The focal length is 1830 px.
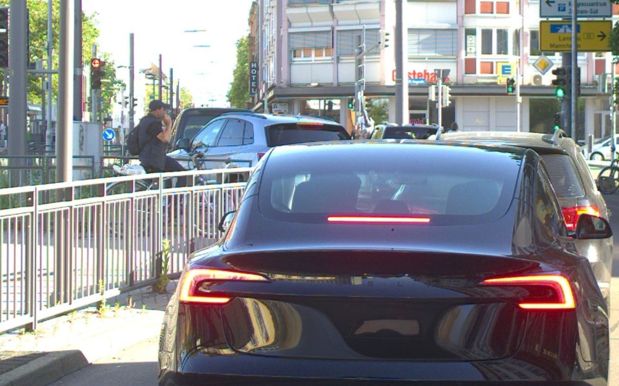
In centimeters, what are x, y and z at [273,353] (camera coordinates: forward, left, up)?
(692, 14, -60)

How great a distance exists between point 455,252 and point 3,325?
15.7ft

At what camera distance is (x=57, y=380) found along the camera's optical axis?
34.3 feet

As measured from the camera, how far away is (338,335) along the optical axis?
22.7 feet

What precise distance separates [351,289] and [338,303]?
142mm

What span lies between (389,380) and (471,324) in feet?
1.23

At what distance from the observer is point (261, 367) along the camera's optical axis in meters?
6.92

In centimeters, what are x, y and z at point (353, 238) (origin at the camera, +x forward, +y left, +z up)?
(691, -17, -17)

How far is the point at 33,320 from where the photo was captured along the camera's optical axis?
11.6m

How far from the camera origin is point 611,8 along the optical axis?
4876 centimetres

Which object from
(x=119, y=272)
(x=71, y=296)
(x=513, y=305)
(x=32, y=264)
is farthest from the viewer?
(x=119, y=272)

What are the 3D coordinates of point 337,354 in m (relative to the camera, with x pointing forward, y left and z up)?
(6.87, -0.11, -0.60)

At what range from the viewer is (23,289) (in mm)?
11356

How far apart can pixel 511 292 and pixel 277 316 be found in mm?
883

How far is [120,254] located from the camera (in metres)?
13.2

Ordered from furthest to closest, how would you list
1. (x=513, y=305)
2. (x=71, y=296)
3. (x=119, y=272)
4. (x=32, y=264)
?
(x=119, y=272) > (x=71, y=296) > (x=32, y=264) > (x=513, y=305)

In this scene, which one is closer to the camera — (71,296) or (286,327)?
(286,327)

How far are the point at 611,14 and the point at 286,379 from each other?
4300cm

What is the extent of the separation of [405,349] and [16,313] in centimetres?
492

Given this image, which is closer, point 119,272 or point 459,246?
point 459,246

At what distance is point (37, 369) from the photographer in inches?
408

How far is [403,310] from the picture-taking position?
6.86 metres

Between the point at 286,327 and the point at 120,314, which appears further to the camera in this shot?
the point at 120,314
